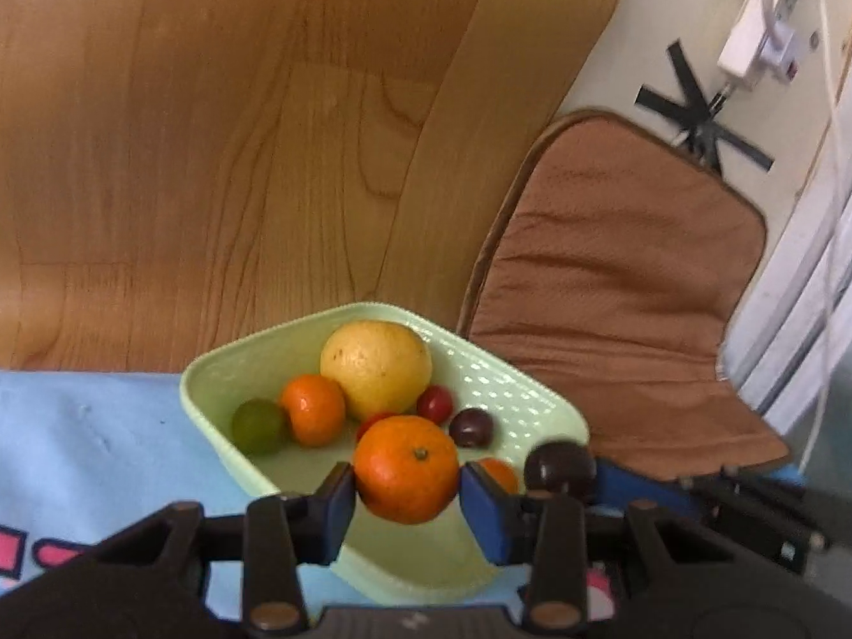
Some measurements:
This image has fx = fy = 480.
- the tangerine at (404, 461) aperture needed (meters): 0.032
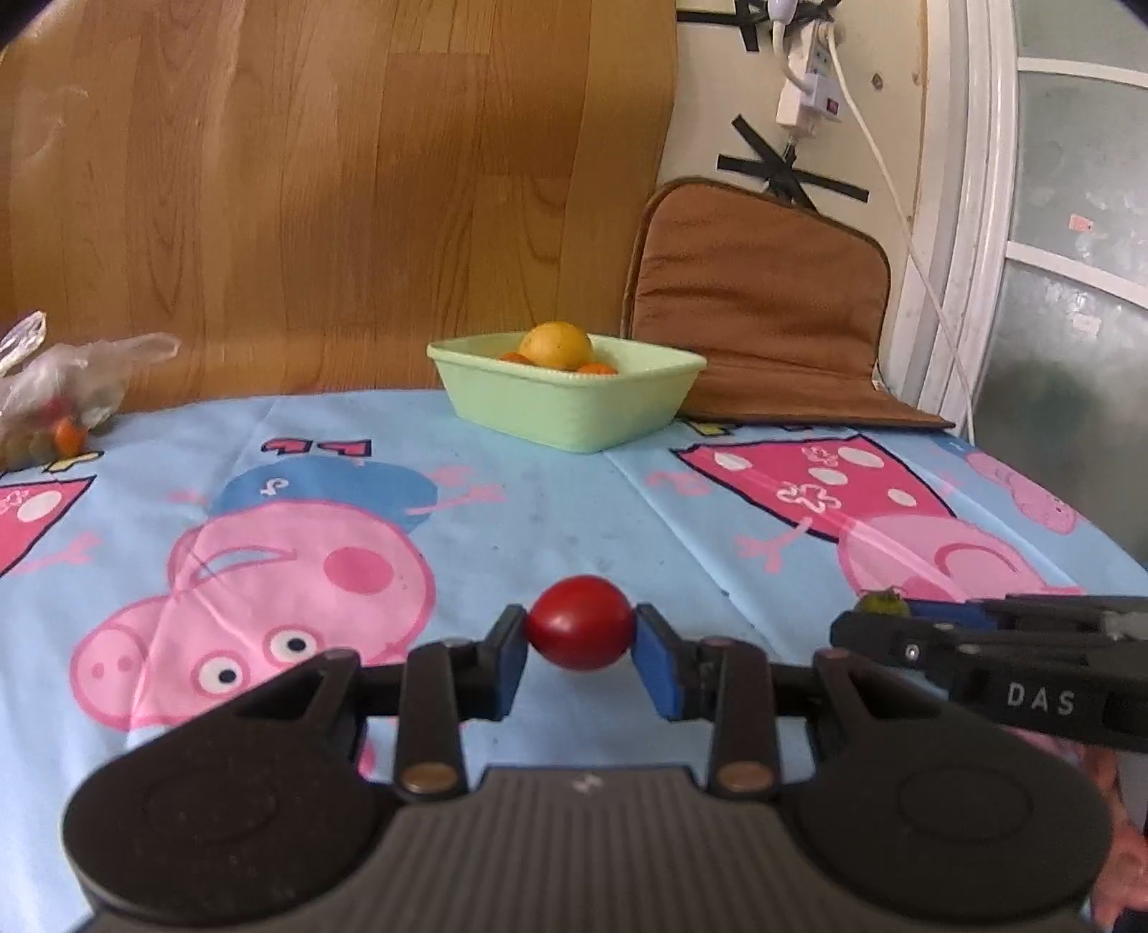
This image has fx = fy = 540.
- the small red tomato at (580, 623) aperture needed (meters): 0.028
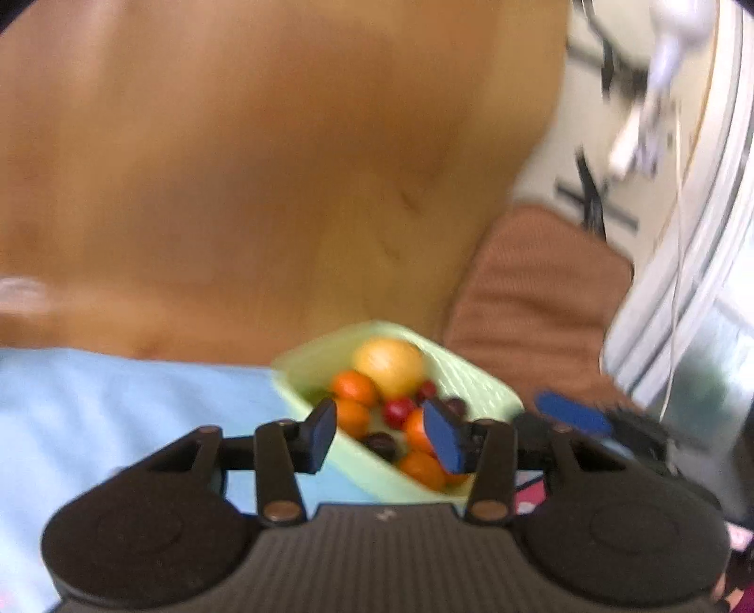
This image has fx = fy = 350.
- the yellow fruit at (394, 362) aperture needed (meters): 0.062
